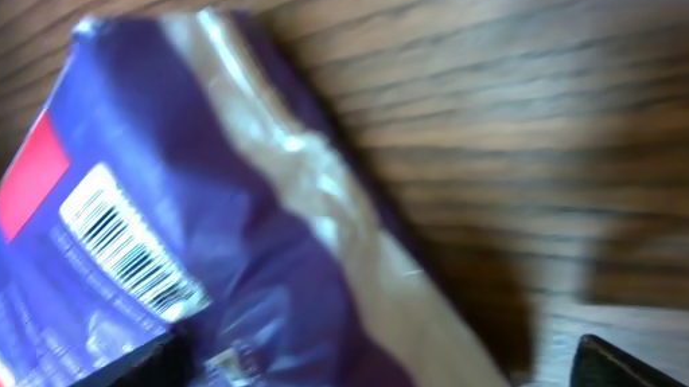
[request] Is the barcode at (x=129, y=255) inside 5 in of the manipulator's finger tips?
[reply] Yep
